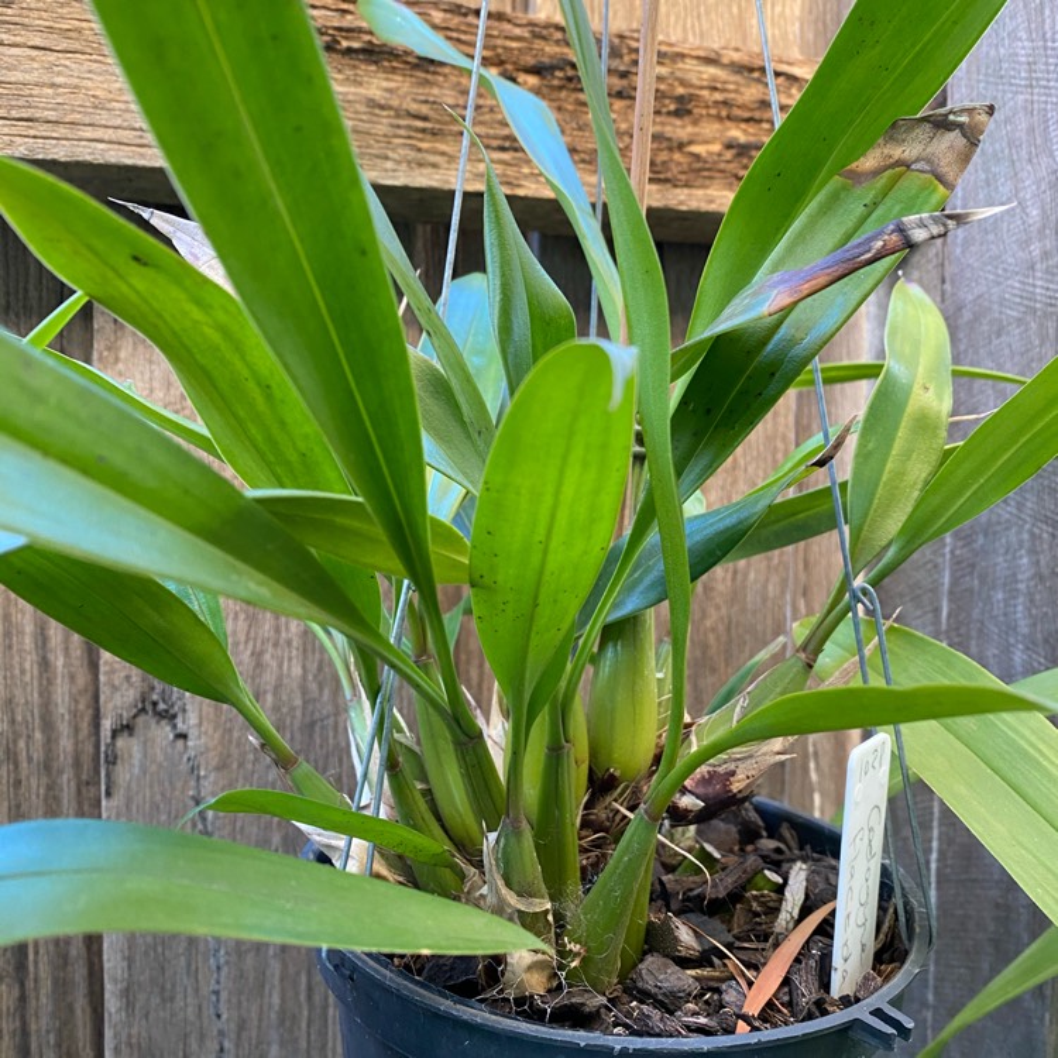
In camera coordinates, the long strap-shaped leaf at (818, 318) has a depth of fifty-eight centimetres.
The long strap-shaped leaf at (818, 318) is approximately four centimetres in width.
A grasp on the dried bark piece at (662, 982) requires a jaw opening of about two centimetres.
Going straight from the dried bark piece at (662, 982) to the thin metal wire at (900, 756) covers thirteen centimetres.
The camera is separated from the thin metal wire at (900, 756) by fifty-seven centimetres.
